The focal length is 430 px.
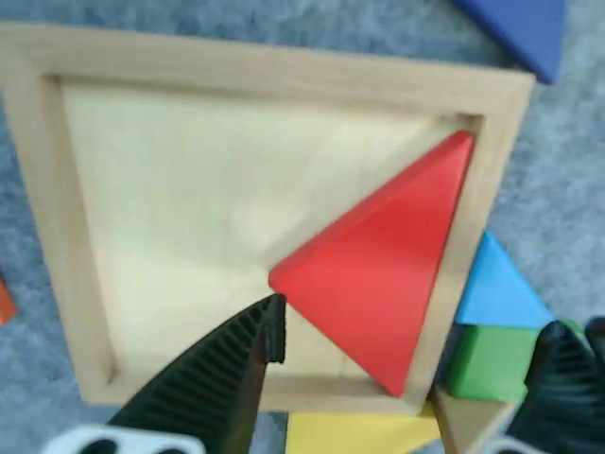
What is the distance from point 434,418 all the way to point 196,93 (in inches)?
5.42

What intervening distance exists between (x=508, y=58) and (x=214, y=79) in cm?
7.1

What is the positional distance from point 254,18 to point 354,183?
47mm

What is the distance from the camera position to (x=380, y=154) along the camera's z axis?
0.113 metres

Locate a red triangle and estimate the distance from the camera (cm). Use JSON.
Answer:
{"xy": [378, 274], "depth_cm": 12.4}

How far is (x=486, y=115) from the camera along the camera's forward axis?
0.103 m

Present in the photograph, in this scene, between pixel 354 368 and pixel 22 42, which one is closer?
pixel 22 42

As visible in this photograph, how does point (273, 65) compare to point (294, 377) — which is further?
point (294, 377)

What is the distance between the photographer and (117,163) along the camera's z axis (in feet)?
0.368

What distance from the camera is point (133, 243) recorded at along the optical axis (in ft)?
0.407

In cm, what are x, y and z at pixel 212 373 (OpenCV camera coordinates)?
(-2.1, 3.0, 8.9)

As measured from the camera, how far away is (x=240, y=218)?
0.400 ft

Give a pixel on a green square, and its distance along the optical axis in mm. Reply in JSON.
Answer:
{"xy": [487, 359], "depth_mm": 144}

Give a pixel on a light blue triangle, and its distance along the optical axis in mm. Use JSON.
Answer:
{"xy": [496, 294], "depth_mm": 130}

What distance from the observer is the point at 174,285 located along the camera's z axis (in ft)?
0.433

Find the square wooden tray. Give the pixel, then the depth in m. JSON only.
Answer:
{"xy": [57, 237], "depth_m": 0.116}

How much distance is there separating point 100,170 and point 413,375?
0.117 metres

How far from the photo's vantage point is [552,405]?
0.081m

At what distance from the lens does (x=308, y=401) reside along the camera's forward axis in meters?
0.151

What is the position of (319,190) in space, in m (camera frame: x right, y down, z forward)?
(0.001, -0.010, 0.118)

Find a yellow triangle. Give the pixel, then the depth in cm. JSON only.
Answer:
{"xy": [350, 436], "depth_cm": 16.1}
